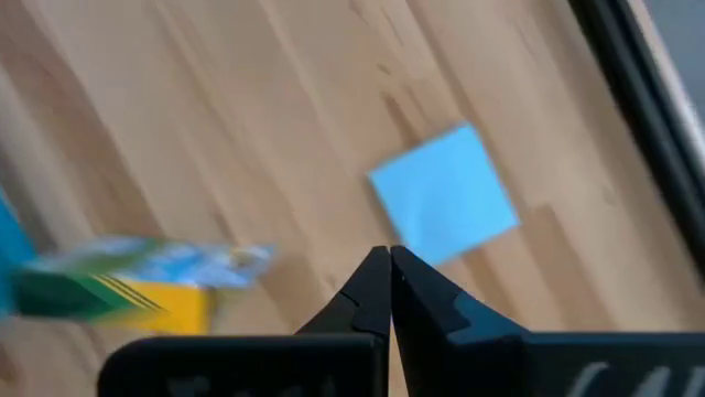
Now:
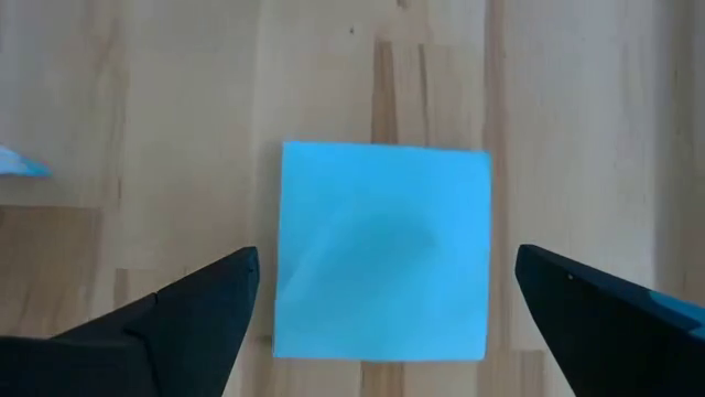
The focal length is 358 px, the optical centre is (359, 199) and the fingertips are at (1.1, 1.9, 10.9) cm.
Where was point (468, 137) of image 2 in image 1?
[452, 115]
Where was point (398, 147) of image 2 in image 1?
[423, 145]
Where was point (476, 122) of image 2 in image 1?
[454, 107]
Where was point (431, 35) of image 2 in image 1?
[408, 76]
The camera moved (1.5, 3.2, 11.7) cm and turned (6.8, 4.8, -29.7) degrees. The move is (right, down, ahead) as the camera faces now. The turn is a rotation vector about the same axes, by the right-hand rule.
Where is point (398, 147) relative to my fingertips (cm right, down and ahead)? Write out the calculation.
Same point in image 1: (423, 145)
Lens distortion: small
Without the rotation = (423, 145) rotated by (-6.8, -4.8, 29.7) degrees = (401, 217)
Shift in y = 217 − 147 = 70 px
Pixels from centre = 217 − 199 = 18 px
Depth = (focal length × move down − pixels from centre × move ahead) / shift = (358 × 3.2 − 18 × 11.7) / 70 = (1145.6 − 210.6) / 70 = 935 / 70 = 13.4 cm
Right of the camera = (x − centre x) × depth / focal length = (398 − 359) × 13.4 / 358 = 1.5 cm
Down from the camera = (y − centre y) × depth / focal length = (147 − 199) × 13.4 / 358 = -1.9 cm
From the fingertips = (right, down, depth) − fingertips = (1.5, -1.9, 13.4) − (1.1, 1.9, 10.9) = (0.4, -3.8, 2.5) cm
Between the fingers? no
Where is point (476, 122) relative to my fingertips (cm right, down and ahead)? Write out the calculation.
Same point in image 1: (454, 107)
Lens distortion: small
Without the rotation = (454, 107) rotated by (-6.8, -4.8, 29.7) degrees = (444, 200)
Shift in y = 200 − 122 = 78 px
Pixels from centre = 200 − 199 = 1 px
Depth = (focal length × move down − pixels from centre × move ahead) / shift = (358 × 3.2 − 1 × 11.7) / 78 = (1145.6 − 11.7) / 78 = 1133.9 / 78 = 14.5 cm
Right of the camera = (x − centre x) × depth / focal length = (476 − 359) × 14.5 / 358 = 4.7 cm
Down from the camera = (y − centre y) × depth / focal length = (122 − 199) × 14.5 / 358 = -3.1 cm
From the fingertips = (right, down, depth) − fingertips = (4.7, -3.1, 14.5) − (1.1, 1.9, 10.9) = (3.6, -5.0, 3.6) cm
Between the fingers? no
